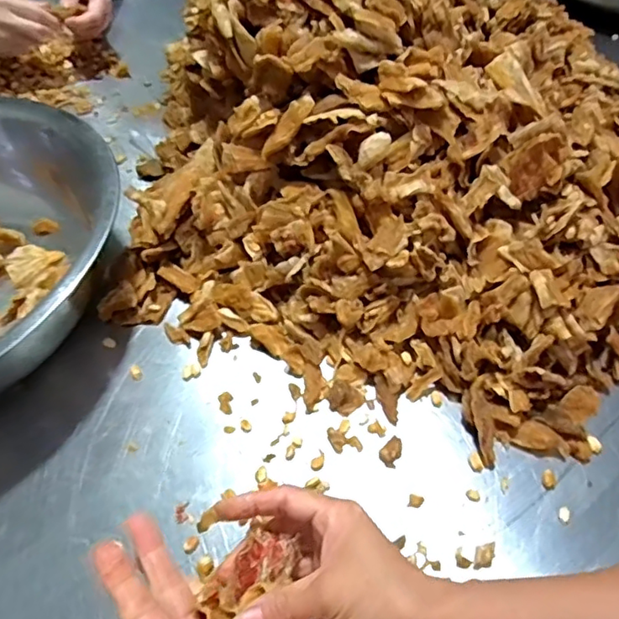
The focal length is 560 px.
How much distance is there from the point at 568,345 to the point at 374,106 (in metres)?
0.25

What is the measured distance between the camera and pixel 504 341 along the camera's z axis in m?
0.44

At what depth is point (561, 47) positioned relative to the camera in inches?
21.97

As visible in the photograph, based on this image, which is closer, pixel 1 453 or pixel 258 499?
pixel 258 499

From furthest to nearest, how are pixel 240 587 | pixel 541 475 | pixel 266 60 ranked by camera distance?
pixel 266 60 → pixel 541 475 → pixel 240 587

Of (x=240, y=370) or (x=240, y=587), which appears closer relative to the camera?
(x=240, y=587)

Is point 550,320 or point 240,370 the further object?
point 240,370

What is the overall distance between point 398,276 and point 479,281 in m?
0.07

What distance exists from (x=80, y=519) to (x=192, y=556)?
0.283ft

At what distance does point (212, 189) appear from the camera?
0.49 metres

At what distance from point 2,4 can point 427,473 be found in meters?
0.64

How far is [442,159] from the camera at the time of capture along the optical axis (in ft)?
1.54

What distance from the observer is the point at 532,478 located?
0.39 m

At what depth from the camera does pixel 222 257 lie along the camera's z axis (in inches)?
19.17

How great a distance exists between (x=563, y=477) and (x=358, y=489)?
0.15m

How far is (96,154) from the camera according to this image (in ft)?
1.56

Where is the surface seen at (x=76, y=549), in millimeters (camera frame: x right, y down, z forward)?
(-154, 159, 393)

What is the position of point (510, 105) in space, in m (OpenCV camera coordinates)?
(0.179, -0.182, 0.475)

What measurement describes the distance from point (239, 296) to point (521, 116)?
300 millimetres

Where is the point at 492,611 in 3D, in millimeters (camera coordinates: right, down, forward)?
(86, 141, 258)

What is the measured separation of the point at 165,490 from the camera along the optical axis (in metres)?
0.41

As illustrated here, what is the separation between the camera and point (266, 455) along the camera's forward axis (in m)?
0.42

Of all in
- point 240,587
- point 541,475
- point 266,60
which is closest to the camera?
point 240,587
